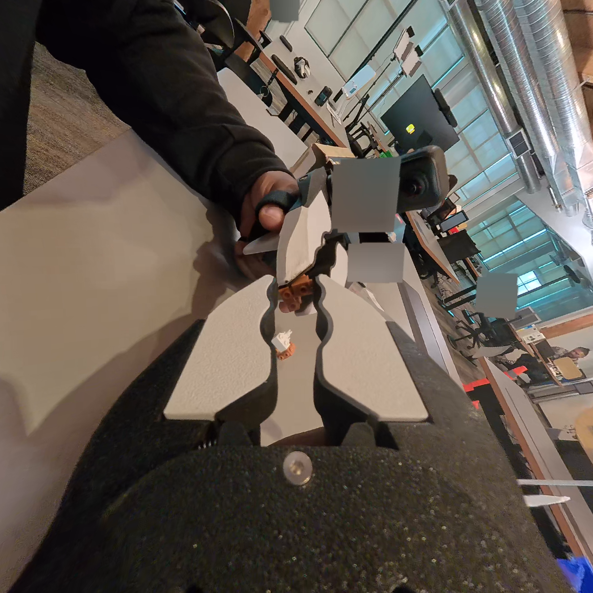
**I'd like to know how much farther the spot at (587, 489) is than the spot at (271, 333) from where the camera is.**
158 centimetres.

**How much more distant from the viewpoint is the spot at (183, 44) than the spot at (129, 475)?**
20 centimetres.

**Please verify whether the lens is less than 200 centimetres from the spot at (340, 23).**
Nope.

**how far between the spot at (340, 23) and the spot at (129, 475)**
676 centimetres.

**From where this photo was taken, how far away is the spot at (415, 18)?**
431 centimetres.

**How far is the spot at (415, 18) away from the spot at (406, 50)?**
194 centimetres.

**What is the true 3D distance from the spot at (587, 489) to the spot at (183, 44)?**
296 centimetres.

